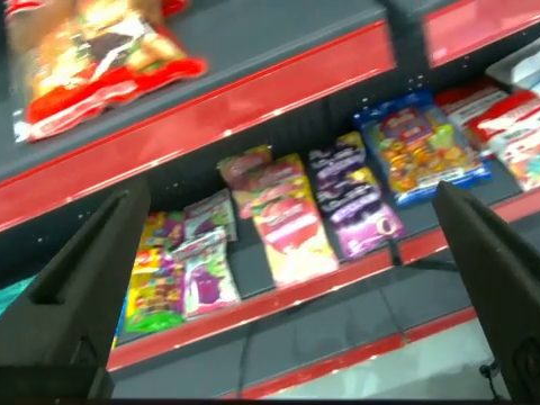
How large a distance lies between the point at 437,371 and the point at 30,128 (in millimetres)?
994

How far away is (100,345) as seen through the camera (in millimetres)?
88

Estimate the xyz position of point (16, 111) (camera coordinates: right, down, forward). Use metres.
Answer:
(-0.242, -0.086, 0.353)

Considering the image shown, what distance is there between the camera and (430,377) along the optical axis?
923mm

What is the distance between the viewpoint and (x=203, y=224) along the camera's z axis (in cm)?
74.3

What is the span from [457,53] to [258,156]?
502 millimetres

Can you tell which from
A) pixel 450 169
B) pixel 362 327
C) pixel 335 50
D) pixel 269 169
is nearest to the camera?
pixel 335 50

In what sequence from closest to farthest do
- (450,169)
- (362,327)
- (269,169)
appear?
(450,169), (269,169), (362,327)

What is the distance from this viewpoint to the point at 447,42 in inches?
11.88

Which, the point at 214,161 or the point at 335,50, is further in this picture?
the point at 214,161

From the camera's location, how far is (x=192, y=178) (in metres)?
0.784

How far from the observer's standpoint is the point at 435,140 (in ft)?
2.238

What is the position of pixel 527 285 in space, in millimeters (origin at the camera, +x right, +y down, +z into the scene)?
(58, 19, 85)

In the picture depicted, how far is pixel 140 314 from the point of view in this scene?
655mm

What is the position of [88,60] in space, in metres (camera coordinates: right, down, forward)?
(-0.155, -0.121, 0.318)

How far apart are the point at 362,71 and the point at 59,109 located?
0.270 m

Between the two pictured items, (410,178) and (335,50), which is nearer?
(335,50)

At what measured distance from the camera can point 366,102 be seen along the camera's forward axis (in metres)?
0.753

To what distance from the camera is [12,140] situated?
1.175 feet

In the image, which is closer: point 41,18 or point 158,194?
point 41,18

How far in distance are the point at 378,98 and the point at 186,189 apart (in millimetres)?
440

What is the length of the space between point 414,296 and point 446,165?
43.0 centimetres

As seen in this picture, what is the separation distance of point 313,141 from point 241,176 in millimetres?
169
